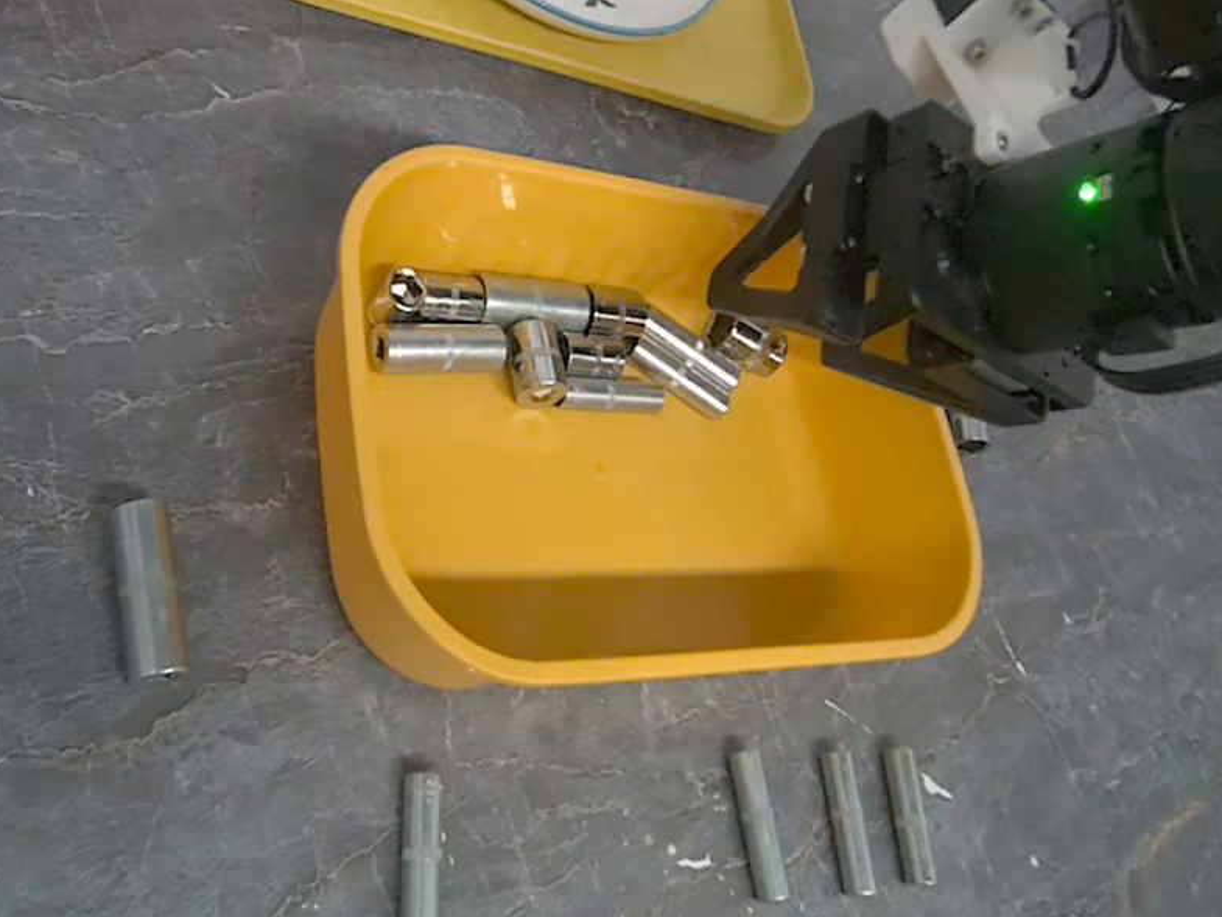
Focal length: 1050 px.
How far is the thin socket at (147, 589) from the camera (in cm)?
28.3
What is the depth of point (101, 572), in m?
0.303
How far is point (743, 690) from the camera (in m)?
0.394
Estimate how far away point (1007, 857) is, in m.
0.424
